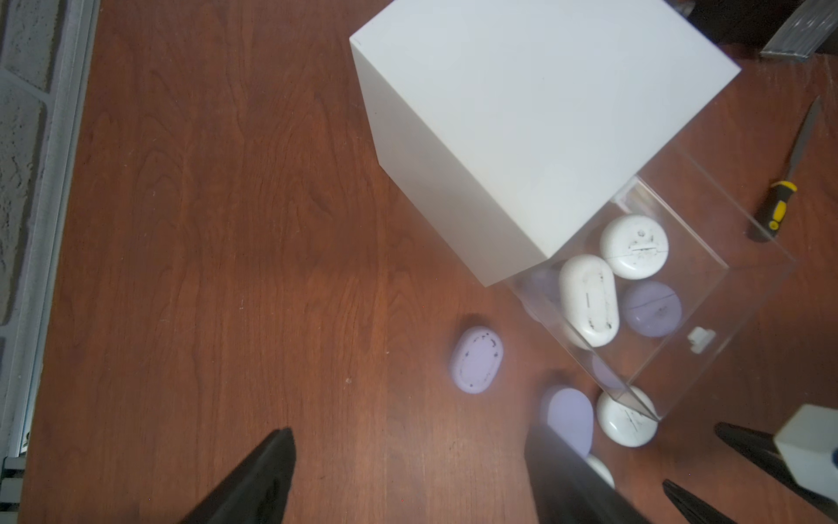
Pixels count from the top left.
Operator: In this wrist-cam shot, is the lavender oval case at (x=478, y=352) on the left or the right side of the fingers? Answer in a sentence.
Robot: The lateral correction needed for the lavender oval case at (x=478, y=352) is to the right.
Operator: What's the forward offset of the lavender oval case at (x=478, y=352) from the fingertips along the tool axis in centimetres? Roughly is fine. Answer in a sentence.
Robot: Projected onto the approach axis, the distance from the fingertips to the lavender oval case at (x=478, y=352) comes to 14 cm.
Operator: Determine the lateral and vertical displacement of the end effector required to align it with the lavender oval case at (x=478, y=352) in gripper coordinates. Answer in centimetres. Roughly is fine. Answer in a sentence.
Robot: To center the lavender oval case at (x=478, y=352) on the tool axis, the gripper moves 6 cm to the right and 10 cm down.
